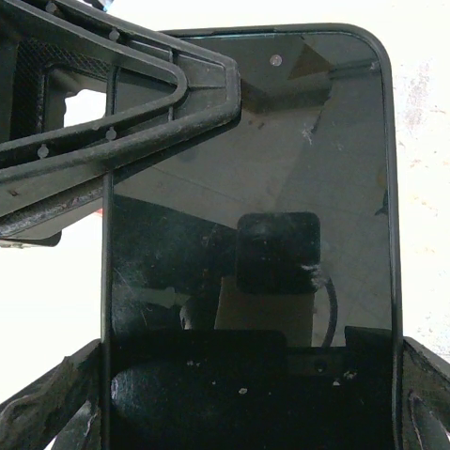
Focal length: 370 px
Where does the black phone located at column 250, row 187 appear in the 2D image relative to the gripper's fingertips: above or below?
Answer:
above
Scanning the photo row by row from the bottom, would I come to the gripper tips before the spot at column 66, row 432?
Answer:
no
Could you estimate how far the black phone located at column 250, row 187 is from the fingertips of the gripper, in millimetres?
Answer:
44
